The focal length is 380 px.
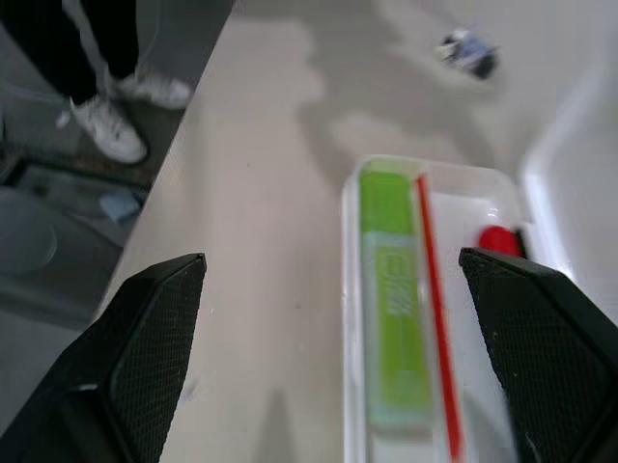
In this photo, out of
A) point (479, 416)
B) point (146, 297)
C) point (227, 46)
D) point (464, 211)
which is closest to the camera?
point (146, 297)

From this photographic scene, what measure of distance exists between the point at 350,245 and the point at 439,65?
6.67 inches

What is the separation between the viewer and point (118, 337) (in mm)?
61

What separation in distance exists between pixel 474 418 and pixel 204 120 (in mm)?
209

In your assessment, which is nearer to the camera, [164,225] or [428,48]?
[164,225]

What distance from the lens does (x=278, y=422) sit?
0.509 ft

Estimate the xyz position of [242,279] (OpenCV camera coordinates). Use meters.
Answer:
(-0.029, 0.023, 0.183)

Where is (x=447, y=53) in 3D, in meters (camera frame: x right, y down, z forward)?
(0.105, -0.129, 0.274)

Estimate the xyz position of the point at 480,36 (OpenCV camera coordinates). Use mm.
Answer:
(140, -155, 298)

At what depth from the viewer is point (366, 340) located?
0.165m

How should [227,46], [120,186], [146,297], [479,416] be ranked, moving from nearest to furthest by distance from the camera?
[146,297], [479,416], [227,46], [120,186]

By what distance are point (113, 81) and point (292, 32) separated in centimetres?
95.7

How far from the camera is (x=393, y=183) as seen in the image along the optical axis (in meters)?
0.196

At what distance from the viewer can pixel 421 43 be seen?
285mm

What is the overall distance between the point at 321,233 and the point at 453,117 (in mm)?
130

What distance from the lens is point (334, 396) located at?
0.162 metres

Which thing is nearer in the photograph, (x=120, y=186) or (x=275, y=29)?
(x=275, y=29)

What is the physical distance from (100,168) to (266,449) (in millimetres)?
994

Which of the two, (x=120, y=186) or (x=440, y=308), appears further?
(x=120, y=186)

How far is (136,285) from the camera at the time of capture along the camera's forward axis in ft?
0.243

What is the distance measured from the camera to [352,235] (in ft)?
0.636

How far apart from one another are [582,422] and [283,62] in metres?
0.254

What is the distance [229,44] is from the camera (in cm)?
26.2
